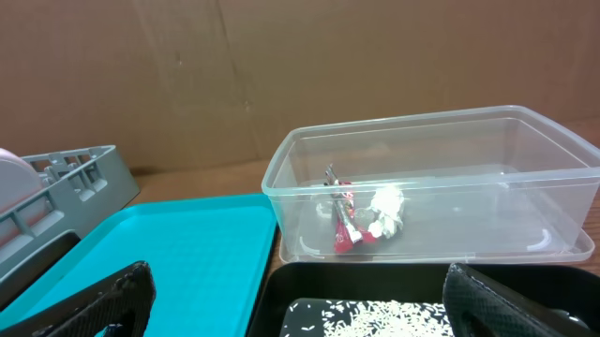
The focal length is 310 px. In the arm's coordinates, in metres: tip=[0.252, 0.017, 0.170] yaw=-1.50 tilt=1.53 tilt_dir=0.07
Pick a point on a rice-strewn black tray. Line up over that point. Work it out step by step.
Rice-strewn black tray: at (561, 286)
Spot straight below the gripper: below the picture
Gap right in the picture ~ 0.191 m
Gap up in the picture ~ 0.109 m
Picture right, in the arm's axes = (cos(yaw), sin(yaw)) = (cos(-1.50), sin(-1.50)) = (0.071, -0.997)
Picture up, in the arm's axes = (-sin(yaw), cos(yaw)) = (0.997, 0.071)
Move = gap right * picture right + gap up * picture up = 0.191 * (0.071, -0.997) + 0.109 * (0.997, 0.071) = (0.122, -0.183) m
New position = tip + move = (0.252, 0.017) + (0.122, -0.183) = (0.374, -0.166) m
Distance to move = sqrt(0.122**2 + (-0.183)**2) = 0.220 m
Lined up to begin with (within 0.02 m)? 0.220 >= 0.02, so no
